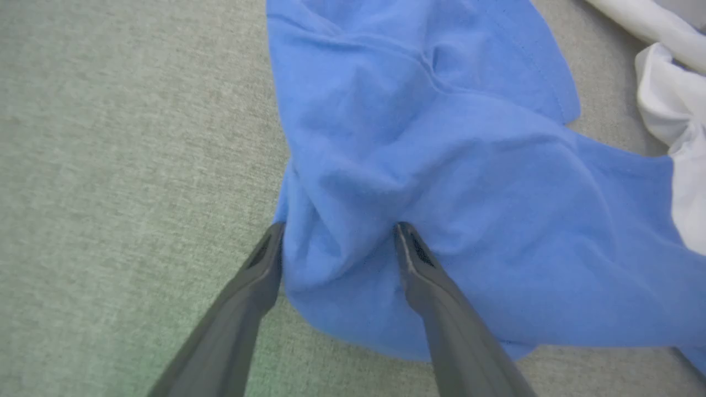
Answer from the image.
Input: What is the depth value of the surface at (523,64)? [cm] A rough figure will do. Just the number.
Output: 13
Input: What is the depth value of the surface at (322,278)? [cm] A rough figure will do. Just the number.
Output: 9
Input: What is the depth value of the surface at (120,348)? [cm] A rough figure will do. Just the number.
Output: 9
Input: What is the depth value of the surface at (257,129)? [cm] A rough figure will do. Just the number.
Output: 11
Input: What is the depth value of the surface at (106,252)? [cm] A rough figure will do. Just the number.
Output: 9
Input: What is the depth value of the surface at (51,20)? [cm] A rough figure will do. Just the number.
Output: 11
